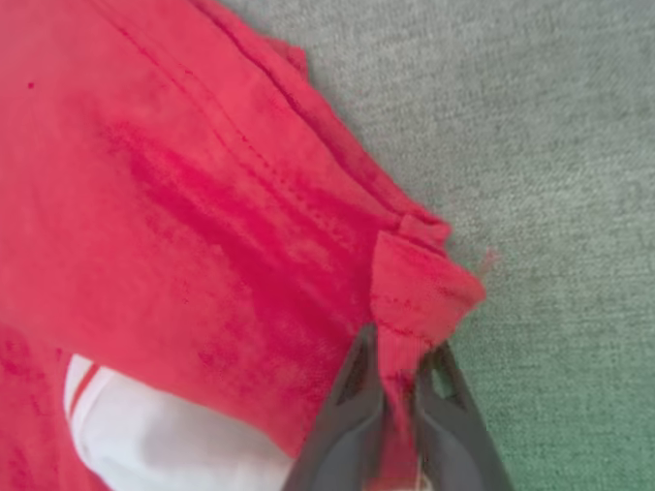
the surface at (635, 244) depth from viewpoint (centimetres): 9
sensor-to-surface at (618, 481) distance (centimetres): 9
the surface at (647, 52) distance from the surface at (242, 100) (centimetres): 9
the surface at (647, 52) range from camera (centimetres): 9
